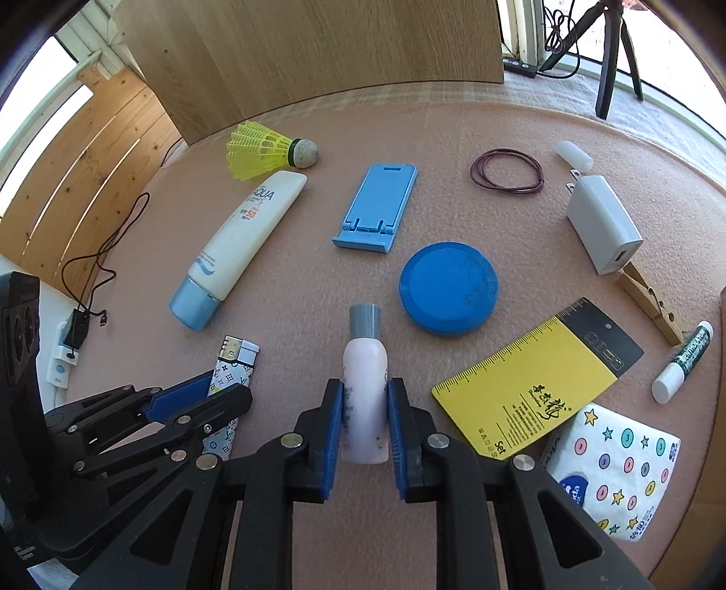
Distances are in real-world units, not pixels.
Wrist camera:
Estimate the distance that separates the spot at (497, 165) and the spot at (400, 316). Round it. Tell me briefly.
Roughly 5 in.
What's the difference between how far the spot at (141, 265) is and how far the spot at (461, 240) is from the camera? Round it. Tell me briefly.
5 in behind.
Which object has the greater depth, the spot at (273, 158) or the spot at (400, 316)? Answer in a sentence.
It's the spot at (273, 158).
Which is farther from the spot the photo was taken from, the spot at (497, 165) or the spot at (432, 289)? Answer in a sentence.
That's the spot at (497, 165).
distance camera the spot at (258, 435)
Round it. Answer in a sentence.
The camera is 6 in from the spot at (258, 435).
